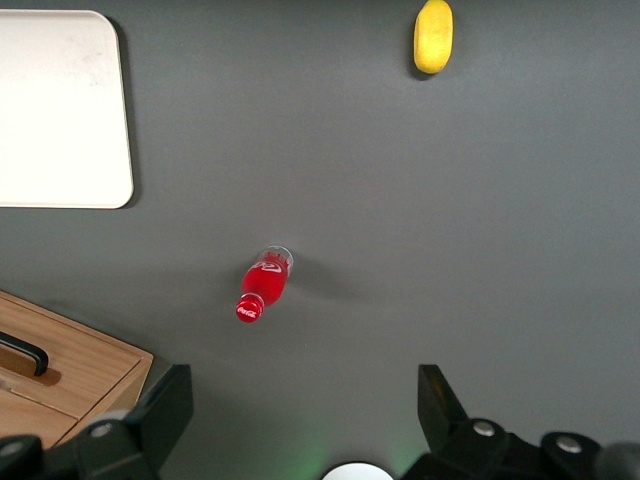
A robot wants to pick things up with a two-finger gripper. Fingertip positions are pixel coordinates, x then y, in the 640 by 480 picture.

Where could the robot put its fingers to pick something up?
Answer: [[244, 271], [260, 329]]

